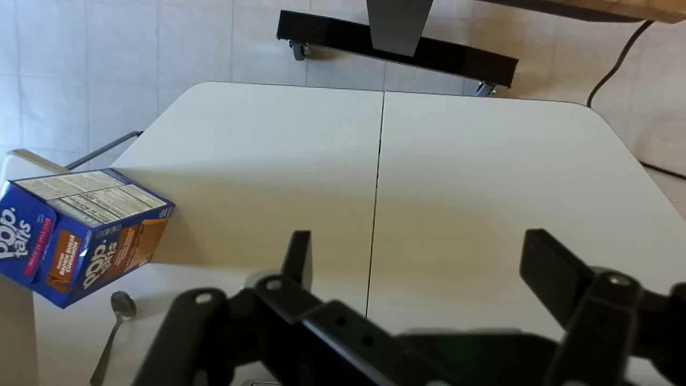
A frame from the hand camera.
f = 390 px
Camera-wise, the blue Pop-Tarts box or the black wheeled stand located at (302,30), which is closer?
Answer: blue Pop-Tarts box
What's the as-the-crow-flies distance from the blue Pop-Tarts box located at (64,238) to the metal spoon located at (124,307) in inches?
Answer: 7.1
